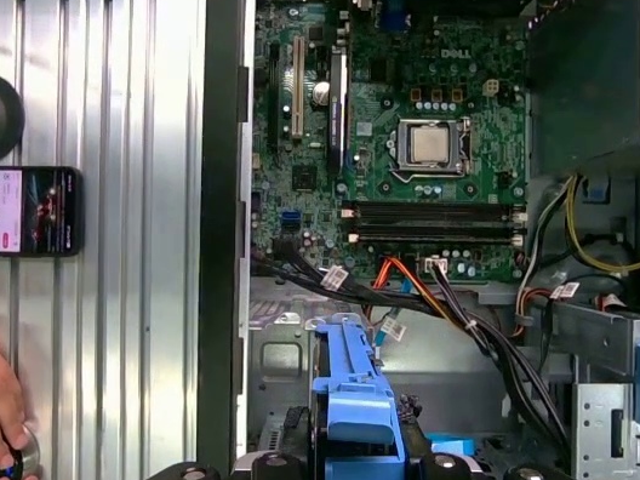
i need the depth for the spot at <331, 176>
41.9 cm

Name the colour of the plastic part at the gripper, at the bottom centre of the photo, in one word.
Blue

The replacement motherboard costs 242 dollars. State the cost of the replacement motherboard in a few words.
242 dollars

Compute the depth of the spot at <611, 227> in camera coordinates.
43.2 cm

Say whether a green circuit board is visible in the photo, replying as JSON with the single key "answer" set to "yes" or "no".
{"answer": "yes"}

How far away from the viewer does the phone located at <6, 210> sit?
42.0 cm

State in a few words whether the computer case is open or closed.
Open

